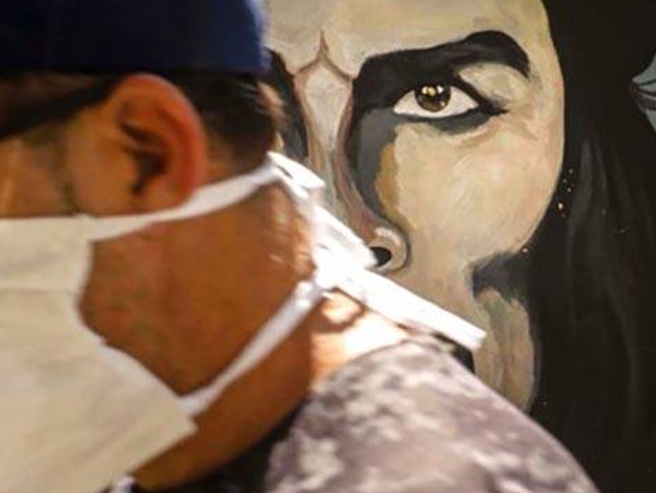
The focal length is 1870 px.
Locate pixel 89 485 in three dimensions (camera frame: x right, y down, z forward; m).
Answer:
(-0.16, 0.16, 1.30)

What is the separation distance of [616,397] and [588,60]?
3.38ft

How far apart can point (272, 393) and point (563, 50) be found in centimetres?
458

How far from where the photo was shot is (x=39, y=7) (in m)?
1.13

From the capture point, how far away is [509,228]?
5.50 metres

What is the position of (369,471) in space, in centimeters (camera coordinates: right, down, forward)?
(2, 13, 106)

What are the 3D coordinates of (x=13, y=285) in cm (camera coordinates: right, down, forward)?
(-21, 3, 126)

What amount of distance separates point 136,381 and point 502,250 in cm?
432

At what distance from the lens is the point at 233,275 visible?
120 cm

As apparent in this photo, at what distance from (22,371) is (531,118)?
4348 mm

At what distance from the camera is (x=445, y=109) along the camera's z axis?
5.46 meters

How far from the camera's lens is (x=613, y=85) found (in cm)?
568

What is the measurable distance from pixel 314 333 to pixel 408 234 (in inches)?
165

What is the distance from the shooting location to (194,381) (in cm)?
118

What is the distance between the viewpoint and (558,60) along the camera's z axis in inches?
221

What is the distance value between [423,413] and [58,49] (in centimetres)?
31

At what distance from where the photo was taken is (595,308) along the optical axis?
5595 mm

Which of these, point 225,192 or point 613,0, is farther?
point 613,0

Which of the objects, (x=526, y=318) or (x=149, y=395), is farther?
(x=526, y=318)

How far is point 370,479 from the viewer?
106cm

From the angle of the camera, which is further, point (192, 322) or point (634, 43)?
point (634, 43)
